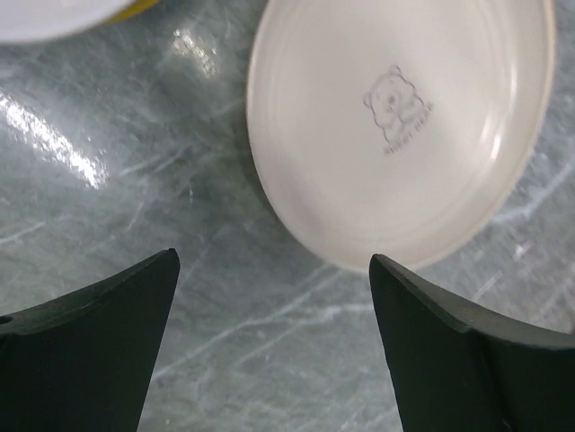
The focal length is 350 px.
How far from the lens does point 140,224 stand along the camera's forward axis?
0.207 meters

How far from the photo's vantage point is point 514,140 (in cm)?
23.7

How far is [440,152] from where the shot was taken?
23.3cm

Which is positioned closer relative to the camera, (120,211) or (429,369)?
(429,369)

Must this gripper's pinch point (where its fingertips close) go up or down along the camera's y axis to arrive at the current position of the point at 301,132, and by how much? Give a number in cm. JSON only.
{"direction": "up", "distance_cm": 6.6}

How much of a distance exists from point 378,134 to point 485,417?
17.4 centimetres

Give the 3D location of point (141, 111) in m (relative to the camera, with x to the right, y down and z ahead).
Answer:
(-0.077, -0.057, 0.186)

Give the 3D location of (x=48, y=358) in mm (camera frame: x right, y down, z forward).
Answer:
(-48, 29, 71)

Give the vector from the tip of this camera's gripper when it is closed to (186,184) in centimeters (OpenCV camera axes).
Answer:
(-5.3, -3.8, 5.7)

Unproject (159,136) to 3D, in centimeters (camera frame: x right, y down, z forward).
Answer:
(-7.0, -4.5, 19.3)

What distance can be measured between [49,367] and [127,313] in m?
0.033

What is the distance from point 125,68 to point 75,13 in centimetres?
10.6

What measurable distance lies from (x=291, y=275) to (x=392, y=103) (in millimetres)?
132

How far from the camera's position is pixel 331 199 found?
21.9cm

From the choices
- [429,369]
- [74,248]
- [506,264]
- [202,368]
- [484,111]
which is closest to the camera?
[429,369]

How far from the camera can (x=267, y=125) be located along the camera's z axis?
0.602ft

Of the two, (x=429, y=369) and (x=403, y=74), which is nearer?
(x=429, y=369)

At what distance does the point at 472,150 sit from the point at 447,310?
0.192 m

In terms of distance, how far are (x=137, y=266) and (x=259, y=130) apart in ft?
0.296

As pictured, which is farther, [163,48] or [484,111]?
[484,111]

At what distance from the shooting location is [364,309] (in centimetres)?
28.4

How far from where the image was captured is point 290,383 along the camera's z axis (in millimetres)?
289

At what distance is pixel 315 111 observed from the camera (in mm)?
196

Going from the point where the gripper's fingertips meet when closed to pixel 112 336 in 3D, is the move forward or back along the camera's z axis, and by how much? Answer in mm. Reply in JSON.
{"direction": "back", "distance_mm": 53}

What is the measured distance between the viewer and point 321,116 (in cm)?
19.8

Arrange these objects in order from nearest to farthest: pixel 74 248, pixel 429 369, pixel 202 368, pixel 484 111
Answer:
pixel 429 369
pixel 74 248
pixel 484 111
pixel 202 368

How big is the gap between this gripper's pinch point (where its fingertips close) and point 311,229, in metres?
0.065
